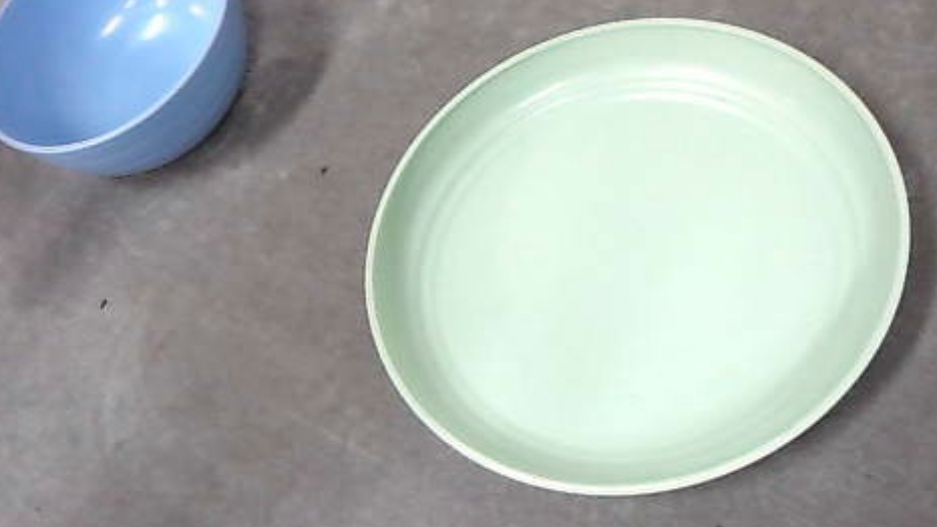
<question>Turning the picture 90 degrees anticlockwise into portrait, which half would hold the blue bowl @ (113, 47), the top or bottom?</question>
<answer>bottom</answer>
<question>Which half of the frame is the better place to drop a tool that must not touch the blue bowl @ (113, 47), left or right?</question>
<answer>right</answer>
